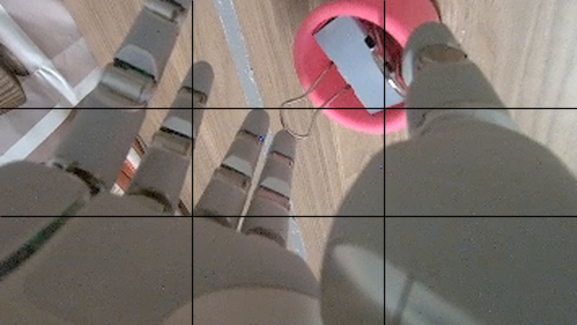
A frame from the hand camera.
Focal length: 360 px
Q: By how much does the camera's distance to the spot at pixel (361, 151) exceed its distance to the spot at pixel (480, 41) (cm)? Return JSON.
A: {"estimate_cm": 9.9}
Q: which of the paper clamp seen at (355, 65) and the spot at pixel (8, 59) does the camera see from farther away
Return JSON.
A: {"estimate": "spot at pixel (8, 59)"}
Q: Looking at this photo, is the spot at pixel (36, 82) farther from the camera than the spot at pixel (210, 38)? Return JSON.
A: {"estimate": true}
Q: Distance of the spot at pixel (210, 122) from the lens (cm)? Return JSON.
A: {"estimate_cm": 37.6}
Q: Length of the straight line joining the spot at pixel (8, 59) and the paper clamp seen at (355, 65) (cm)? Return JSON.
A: {"estimate_cm": 38.9}
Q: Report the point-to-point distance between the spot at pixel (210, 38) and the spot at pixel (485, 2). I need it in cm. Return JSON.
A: {"estimate_cm": 19.5}
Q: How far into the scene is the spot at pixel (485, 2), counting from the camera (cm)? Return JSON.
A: {"estimate_cm": 16.8}
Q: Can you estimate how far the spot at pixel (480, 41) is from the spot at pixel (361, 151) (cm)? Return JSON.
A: {"estimate_cm": 11.6}
